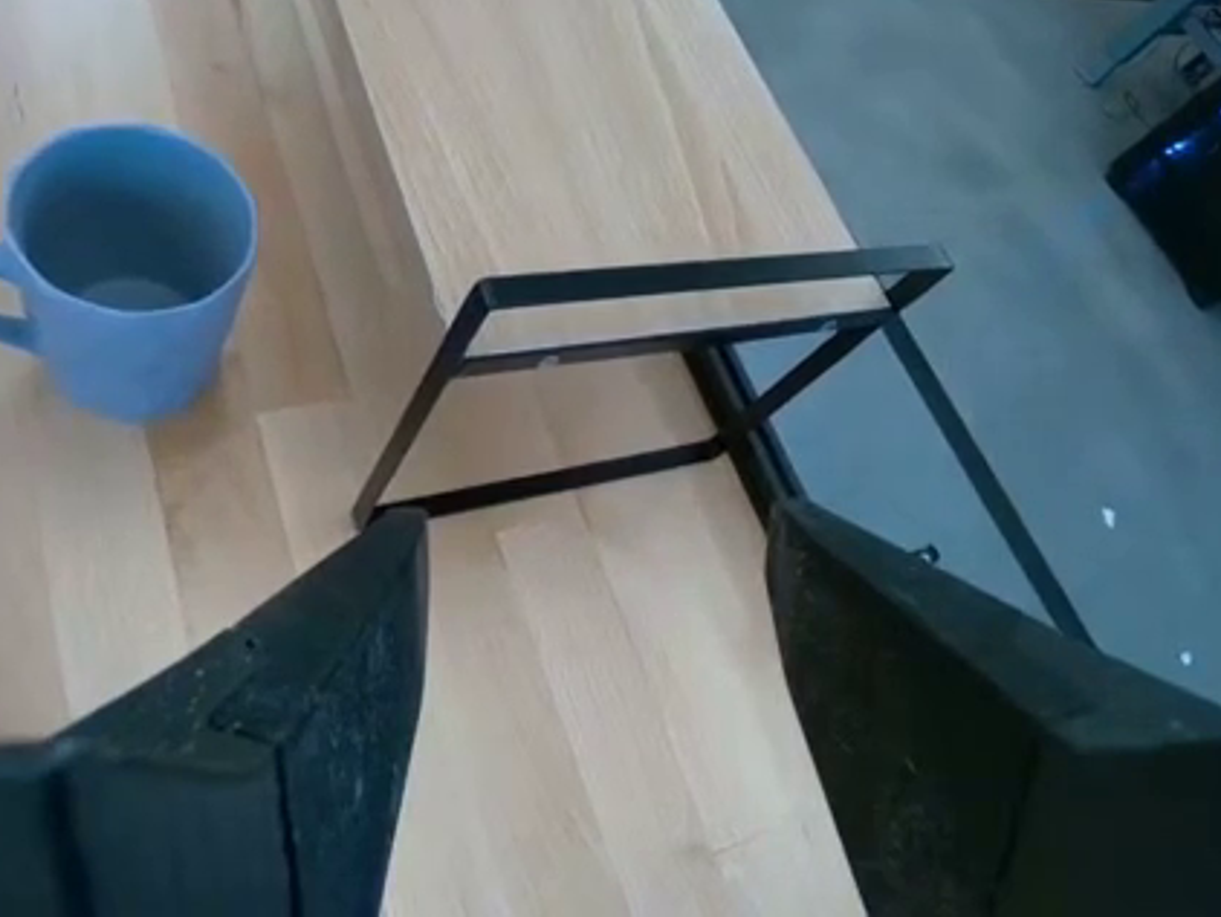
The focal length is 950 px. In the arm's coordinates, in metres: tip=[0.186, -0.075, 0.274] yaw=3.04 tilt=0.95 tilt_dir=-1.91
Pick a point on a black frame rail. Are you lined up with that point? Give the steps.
Black frame rail: pixel (912, 264)
Spot straight below the gripper: (285, 845)
Offset right in the image: about 0.190 m
Offset up in the image: about 0.192 m
Image right, in the arm's axes = (cos(yaw), sin(yaw)) = (cos(3.04), sin(3.04)) = (-0.995, 0.101)
Image up, in the arm's axes = (-sin(yaw), cos(yaw)) = (-0.101, -0.995)
Move = offset right * image right + offset up * image up = 0.190 * (-0.995, 0.101) + 0.192 * (-0.101, -0.995) = (-0.208, -0.172) m
New position = tip + move = (0.186, -0.075) + (-0.208, -0.172) = (-0.022, -0.247) m
Length of the move = sqrt((-0.208)^2 + (-0.172)^2) = 0.270 m
Lined up (within 0.02 m)? 0.270 >= 0.02, so no
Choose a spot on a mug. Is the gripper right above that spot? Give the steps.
Mug: pixel (122, 253)
Spot straight below the gripper: (285, 845)
Offset right in the image: about -0.103 m
Offset up in the image: about 0.224 m
Image right, in the arm's axes = (cos(yaw), sin(yaw)) = (cos(3.04), sin(3.04)) = (-0.995, 0.101)
Image up, in the arm's axes = (-sin(yaw), cos(yaw)) = (-0.101, -0.995)
Move = offset right * image right + offset up * image up = -0.103 * (-0.995, 0.101) + 0.224 * (-0.101, -0.995) = (0.080, -0.233) m
New position = tip + move = (0.186, -0.075) + (0.080, -0.233) = (0.266, -0.308) m
Length of the move = sqrt(0.080^2 + (-0.233)^2) = 0.246 m
Lined up (within 0.02 m)? 0.246 >= 0.02, so no
